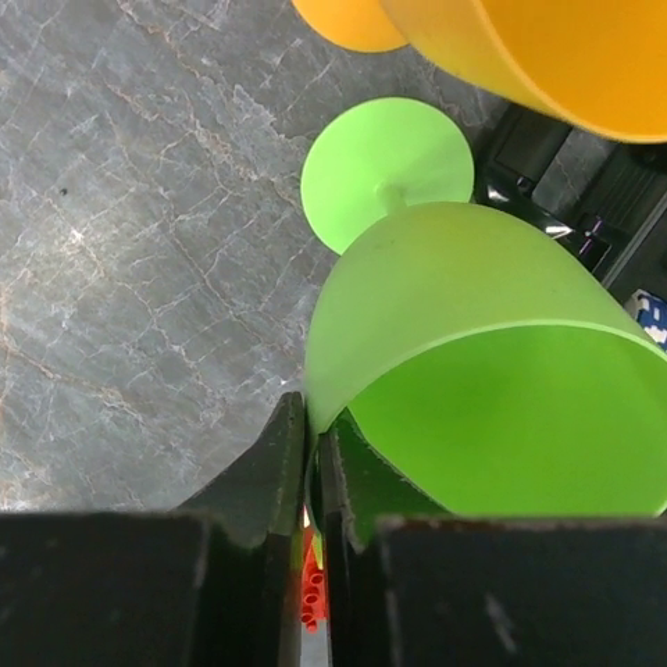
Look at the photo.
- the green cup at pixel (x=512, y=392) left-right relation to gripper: Right.
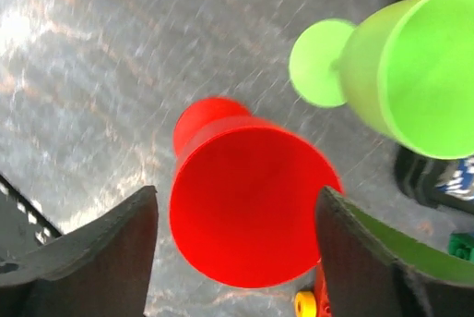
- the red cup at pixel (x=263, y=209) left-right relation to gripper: Right.
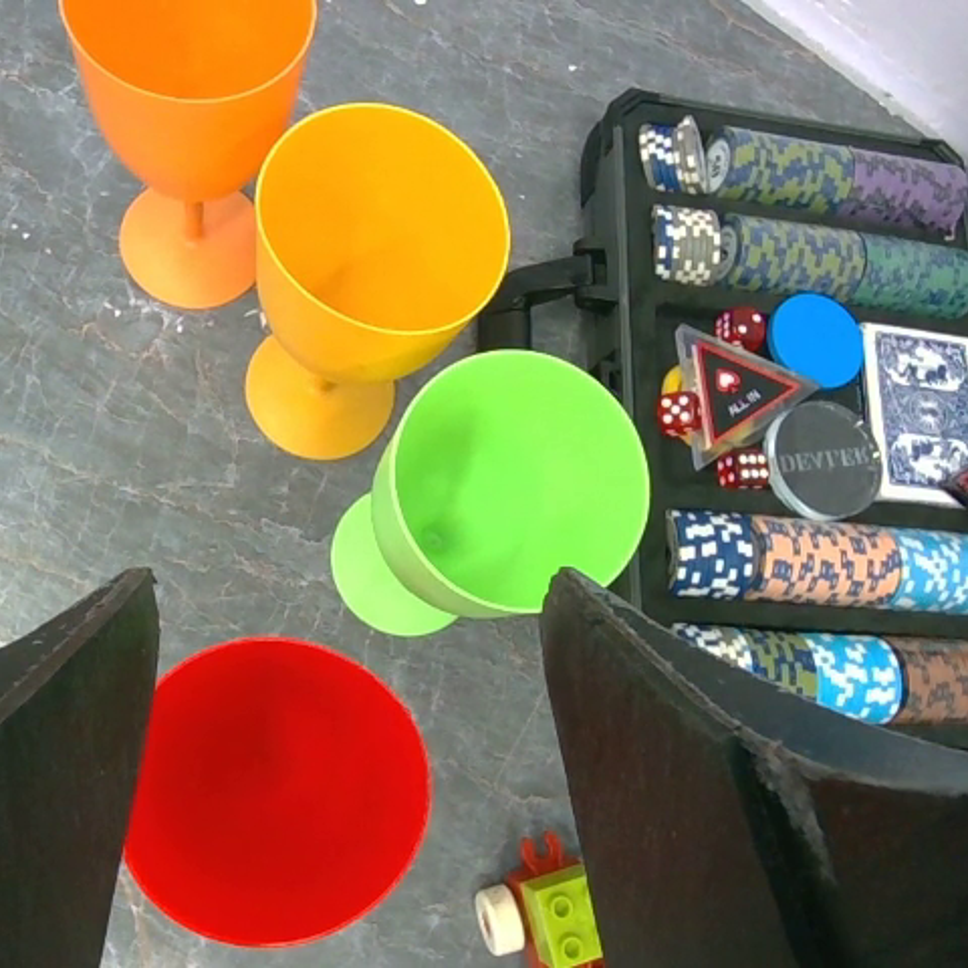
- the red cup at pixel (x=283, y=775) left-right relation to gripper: Left.
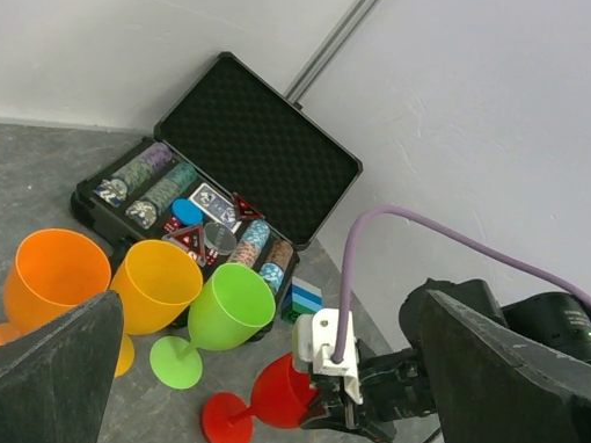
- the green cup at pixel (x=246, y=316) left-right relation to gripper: Left.
